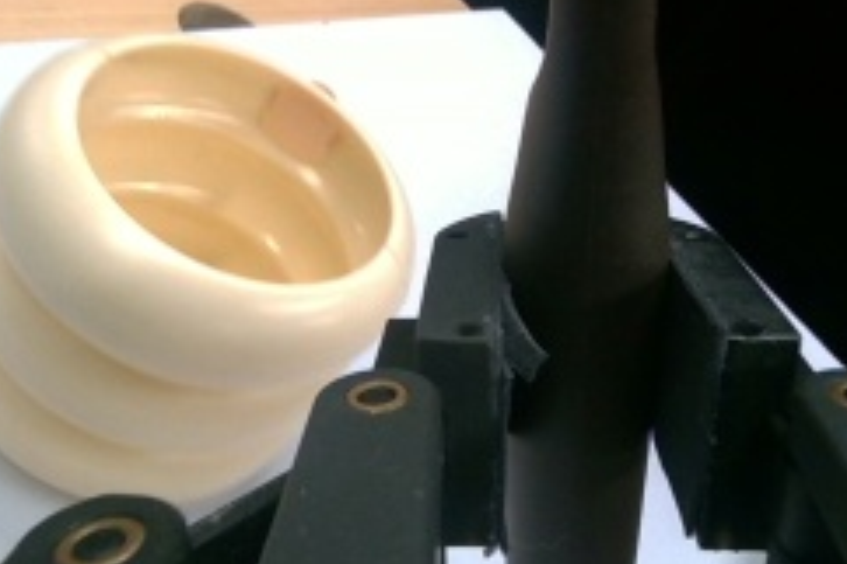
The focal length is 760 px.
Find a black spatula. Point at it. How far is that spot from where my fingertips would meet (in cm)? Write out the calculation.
Where the fingertips would meet: at (561, 283), depth ≈ 11.2 cm
Black spatula: at (593, 166), depth ≈ 8.5 cm
Forward = object depth − fingertip depth = 8.5 − 11.2 = -2.7 cm
Right of the fingertips ≈ 0.1 cm
Down from the fingertips ≈ -1.4 cm
Straight-line distance = √(forward² + right² + down²) = √((-2.7)² + 0.1² + (-1.4)²) = 3.0 cm
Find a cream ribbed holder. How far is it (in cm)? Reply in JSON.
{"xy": [187, 271], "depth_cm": 15.6}
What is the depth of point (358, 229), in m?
0.223
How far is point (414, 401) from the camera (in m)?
0.071
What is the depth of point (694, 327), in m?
0.084
